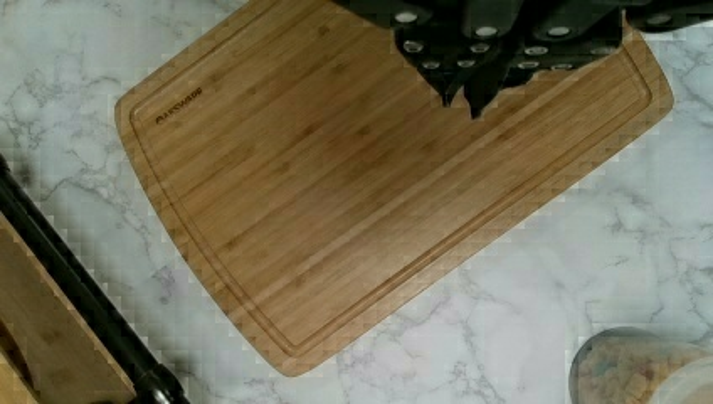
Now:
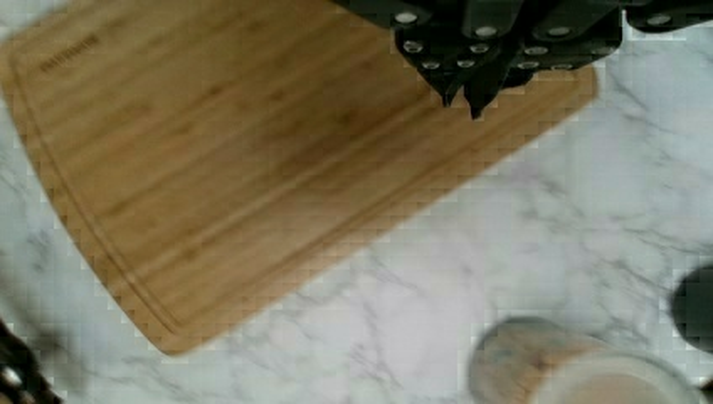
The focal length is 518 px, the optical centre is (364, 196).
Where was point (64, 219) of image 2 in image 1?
[185, 255]
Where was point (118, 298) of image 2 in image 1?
[239, 325]
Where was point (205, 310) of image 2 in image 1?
[314, 332]
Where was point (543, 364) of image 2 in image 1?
[653, 373]
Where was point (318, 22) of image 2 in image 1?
[400, 60]
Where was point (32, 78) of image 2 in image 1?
[149, 131]
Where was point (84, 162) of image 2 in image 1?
[199, 203]
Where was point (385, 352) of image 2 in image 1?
[484, 366]
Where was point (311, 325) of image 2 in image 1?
[411, 343]
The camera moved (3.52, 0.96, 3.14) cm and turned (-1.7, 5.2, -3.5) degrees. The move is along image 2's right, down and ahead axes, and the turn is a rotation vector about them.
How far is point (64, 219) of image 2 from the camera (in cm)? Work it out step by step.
Match in image 1: (185, 255)
Lens distortion: small
Corrected for the turn = (185, 255) rotated by (1.7, -5.2, 3.5) degrees = (128, 228)
Parallax in x = 128 − 64 = 64 px
Pixels from centre = 128 − 364 = -236 px
Depth = (focal length × move right − pixels from centre × move ahead) ÷ parallax = (518 × 3.52 − (-236) × 3.14) ÷ 64 = (1823.36 − (-741.04)) ÷ 64 = 2564.4 ÷ 64 = 40.1 cm
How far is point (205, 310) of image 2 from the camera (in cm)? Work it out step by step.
Match in image 1: (314, 332)
Lens distortion: small
Corrected for the turn = (314, 332) rotated by (1.7, -5.2, 3.5) degrees = (259, 313)
Parallax in x = 259 − 205 = 54 px
Pixels from centre = 259 − 364 = -105 px
Depth = (focal length × move right − pixels from centre × move ahead) ÷ parallax = (518 × 3.52 − (-105) × 3.14) ÷ 54 = (1823.36 − (-329.7)) ÷ 54 = 2153.06 ÷ 54 = 39.9 cm
